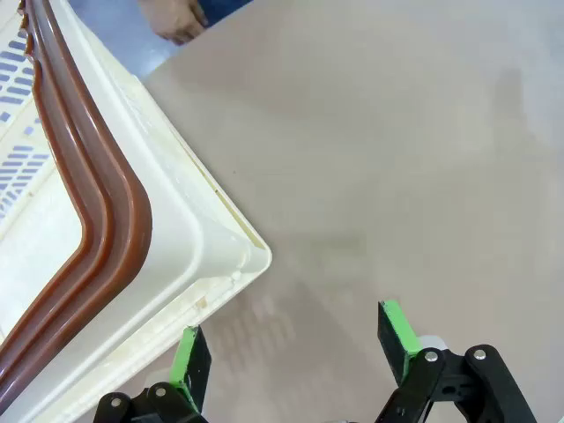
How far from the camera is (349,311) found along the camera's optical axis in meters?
0.255

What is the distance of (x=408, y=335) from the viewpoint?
107 mm

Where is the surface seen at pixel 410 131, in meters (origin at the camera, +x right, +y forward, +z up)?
(0.106, 0.257, 0.085)

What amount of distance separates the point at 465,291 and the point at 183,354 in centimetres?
22.9

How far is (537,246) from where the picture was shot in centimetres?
23.1

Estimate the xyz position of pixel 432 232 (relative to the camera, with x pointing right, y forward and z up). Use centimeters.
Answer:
(12.0, 24.8, -0.3)

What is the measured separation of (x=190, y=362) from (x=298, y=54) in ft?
0.847

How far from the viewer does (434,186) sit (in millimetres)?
251

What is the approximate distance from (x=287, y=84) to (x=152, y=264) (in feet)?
0.731

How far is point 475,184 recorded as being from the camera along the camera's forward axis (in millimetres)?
246

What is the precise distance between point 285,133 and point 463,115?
6.55 inches

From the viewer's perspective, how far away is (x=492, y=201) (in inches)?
9.53

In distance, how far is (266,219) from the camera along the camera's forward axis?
0.264m

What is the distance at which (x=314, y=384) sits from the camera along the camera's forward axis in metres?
0.254

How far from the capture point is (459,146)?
0.823ft

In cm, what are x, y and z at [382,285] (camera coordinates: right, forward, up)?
(7.7, 25.1, -4.6)

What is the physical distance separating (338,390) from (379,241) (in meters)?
0.134

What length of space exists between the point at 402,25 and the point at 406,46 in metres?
0.027
